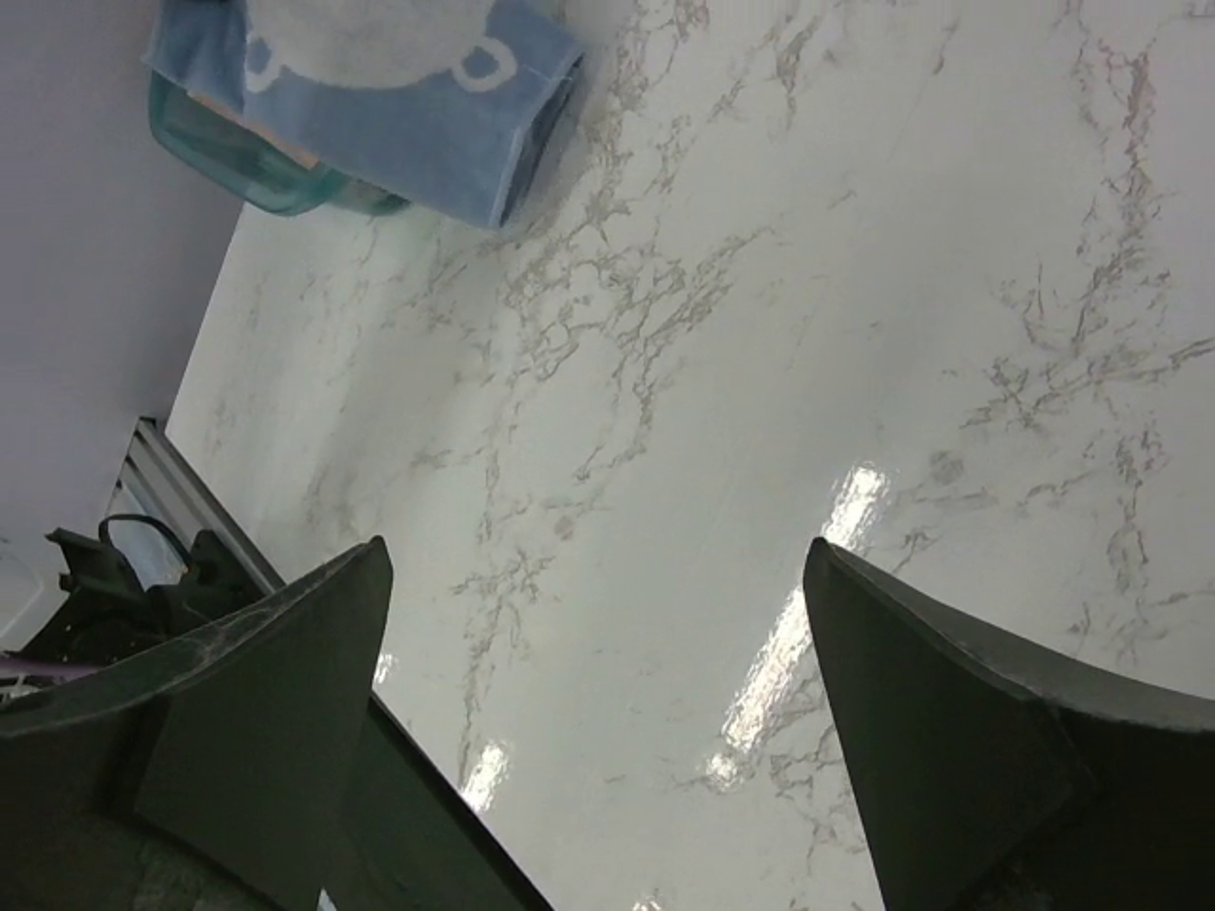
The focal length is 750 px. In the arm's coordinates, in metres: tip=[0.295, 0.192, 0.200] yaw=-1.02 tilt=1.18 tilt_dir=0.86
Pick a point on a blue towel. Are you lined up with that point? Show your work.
Blue towel: pixel (431, 99)
Going straight down, the gripper lands at: (877, 586)
Gap right in the picture ~ -0.199 m
Gap up in the picture ~ 0.271 m
Picture right, in the arm's axes = (cos(yaw), sin(yaw)) = (cos(-1.02), sin(-1.02)) = (0.523, -0.852)
Picture up, in the arm's axes = (-sin(yaw), cos(yaw)) = (0.852, 0.523)
Move = gap right * picture right + gap up * picture up = -0.199 * (0.523, -0.852) + 0.271 * (0.852, 0.523) = (0.127, 0.311) m
New position = tip + move = (0.295, 0.192) + (0.127, 0.311) = (0.422, 0.503) m
Length of the move = sqrt(0.127**2 + 0.311**2) = 0.336 m
Lined up (within 0.02 m)? 0.336 >= 0.02, so no
